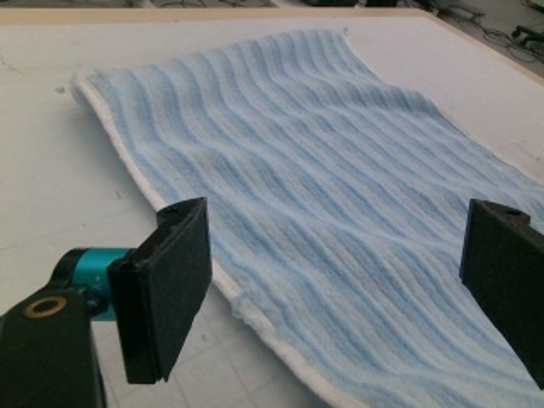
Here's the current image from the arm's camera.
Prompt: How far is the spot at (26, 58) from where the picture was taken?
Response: Maybe 26.4 centimeters.

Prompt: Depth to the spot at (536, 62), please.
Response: I'd estimate 261.2 centimeters.

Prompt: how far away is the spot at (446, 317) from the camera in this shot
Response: I'd estimate 17.8 centimeters.

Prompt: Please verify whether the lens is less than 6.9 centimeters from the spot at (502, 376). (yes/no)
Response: No.

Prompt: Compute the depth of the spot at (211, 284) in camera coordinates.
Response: The depth is 16.8 centimeters.

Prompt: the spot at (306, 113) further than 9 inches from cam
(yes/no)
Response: Yes.

